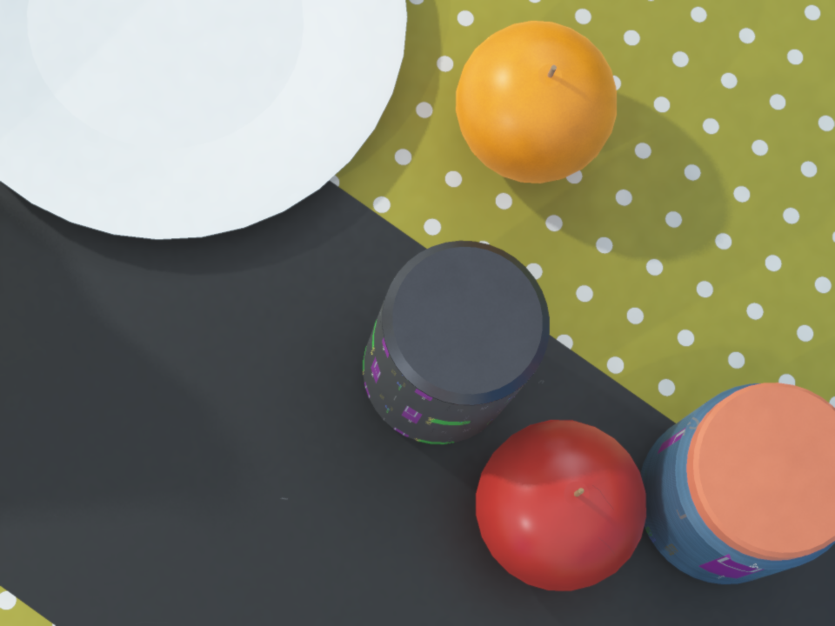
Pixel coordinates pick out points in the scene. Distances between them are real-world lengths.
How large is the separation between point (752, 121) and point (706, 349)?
126mm

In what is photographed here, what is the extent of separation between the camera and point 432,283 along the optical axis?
77.5cm

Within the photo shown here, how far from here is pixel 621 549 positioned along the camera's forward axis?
0.81 metres

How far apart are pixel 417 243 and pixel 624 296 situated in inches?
4.26

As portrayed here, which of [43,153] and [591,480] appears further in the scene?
[43,153]

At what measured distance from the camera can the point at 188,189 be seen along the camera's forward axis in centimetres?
87.4

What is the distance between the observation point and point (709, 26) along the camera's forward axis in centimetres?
94.0

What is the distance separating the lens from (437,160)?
2.970 feet

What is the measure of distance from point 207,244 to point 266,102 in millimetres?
80

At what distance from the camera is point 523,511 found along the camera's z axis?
31.45 inches

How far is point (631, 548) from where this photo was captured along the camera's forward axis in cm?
81.5

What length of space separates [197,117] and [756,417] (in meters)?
0.32

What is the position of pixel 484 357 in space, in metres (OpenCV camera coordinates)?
(0.029, 0.019, 0.769)

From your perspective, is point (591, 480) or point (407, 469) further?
point (407, 469)

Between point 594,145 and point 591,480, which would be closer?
point 591,480

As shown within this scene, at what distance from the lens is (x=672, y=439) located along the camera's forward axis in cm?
82.3

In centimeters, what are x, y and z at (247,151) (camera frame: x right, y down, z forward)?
(-8.5, -8.0, 88.6)
